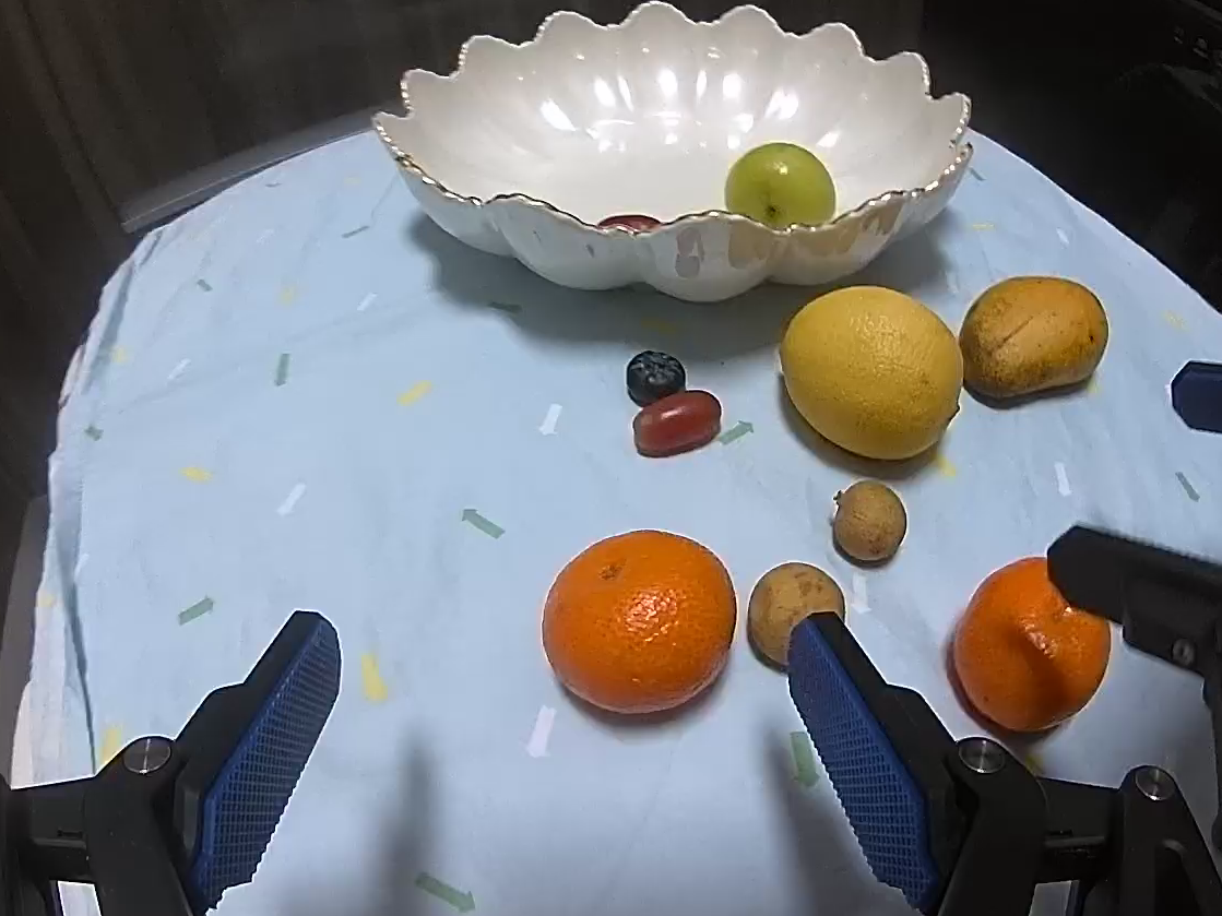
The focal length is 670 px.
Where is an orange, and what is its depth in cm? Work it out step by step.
Location: (640, 613)
Endpoints: (546, 598), (729, 644)
Span in pixels = √((729 - 546)² + (644 - 598)²) = 189 px
Real span ≈ 4.4 cm
Distance from the camera = focal length · real span / span in pixels = 670 · 4.4 / 189 = 15.6 cm
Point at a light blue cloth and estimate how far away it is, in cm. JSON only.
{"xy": [300, 385], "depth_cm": 25.8}
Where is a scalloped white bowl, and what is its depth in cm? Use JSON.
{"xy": [568, 129], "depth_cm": 37.1}
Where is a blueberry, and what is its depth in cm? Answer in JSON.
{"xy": [653, 376], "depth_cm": 23.1}
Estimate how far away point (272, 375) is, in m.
0.265
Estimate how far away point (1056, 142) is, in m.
0.536
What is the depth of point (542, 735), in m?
0.161
